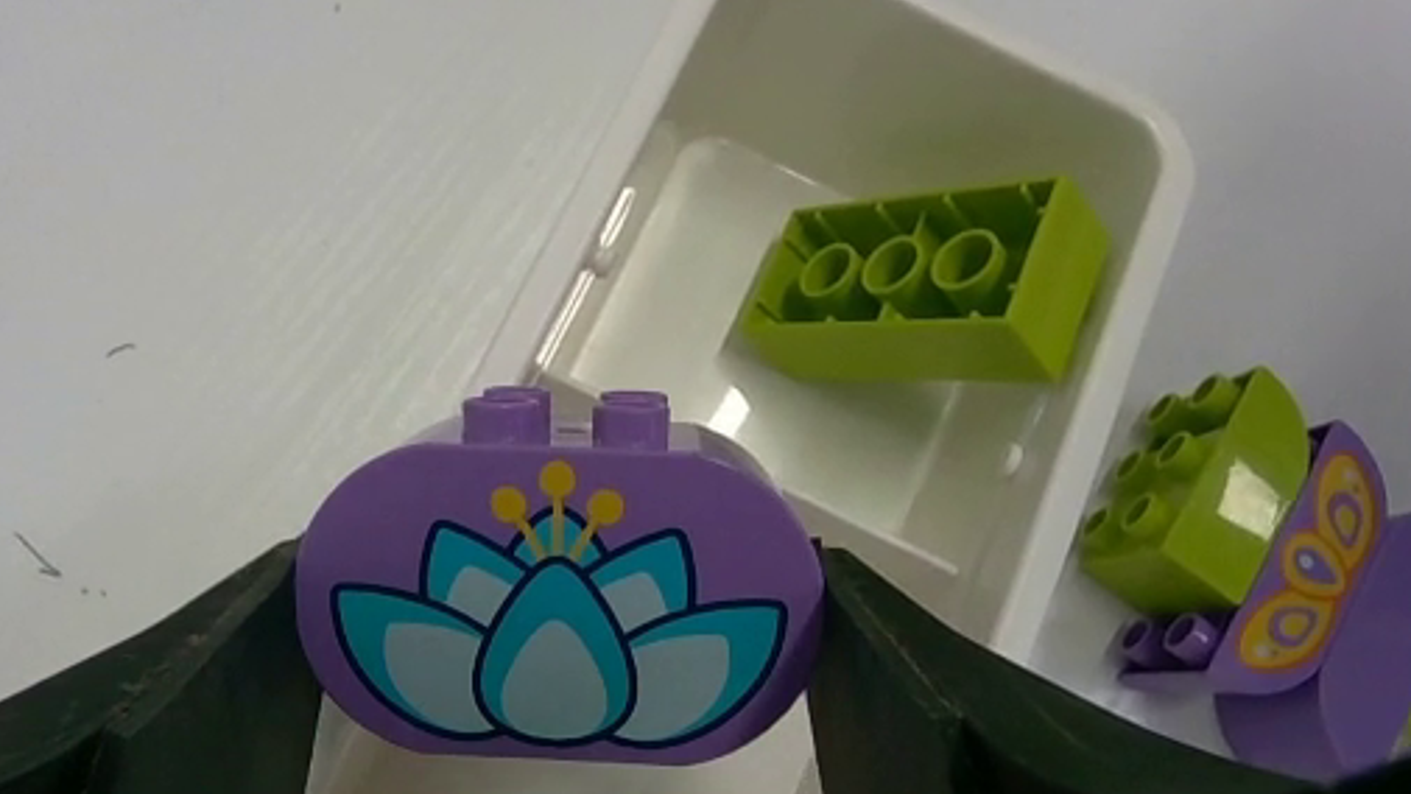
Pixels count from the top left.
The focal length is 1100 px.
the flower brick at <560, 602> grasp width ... 0.038 metres
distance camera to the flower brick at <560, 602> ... 0.126 metres
